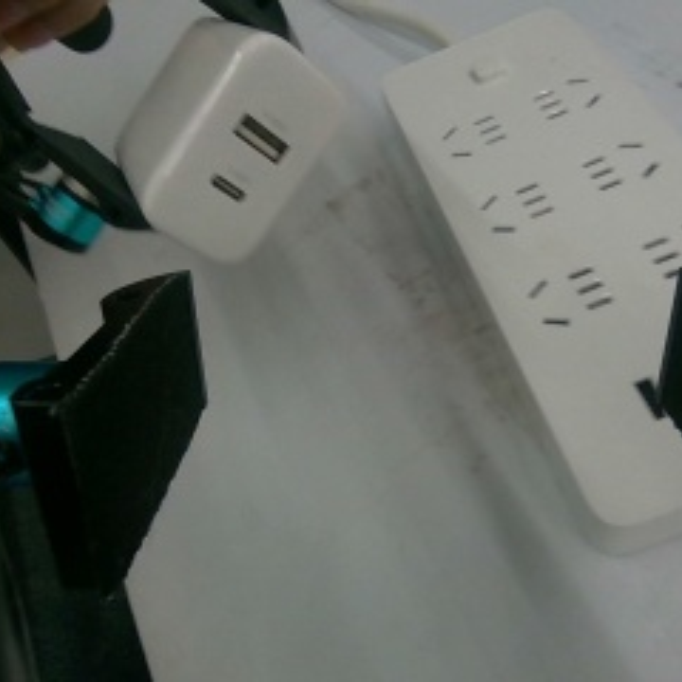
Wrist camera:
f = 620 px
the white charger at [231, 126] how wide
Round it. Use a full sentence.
The white charger at [231, 126] has a width of 5 centimetres.

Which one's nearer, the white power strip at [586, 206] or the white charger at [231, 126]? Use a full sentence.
In this photo, of the white power strip at [586, 206] and the white charger at [231, 126], the one closer to the camera is the white charger.

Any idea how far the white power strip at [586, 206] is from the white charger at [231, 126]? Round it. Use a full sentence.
The white power strip at [586, 206] and the white charger at [231, 126] are 12 centimetres apart.

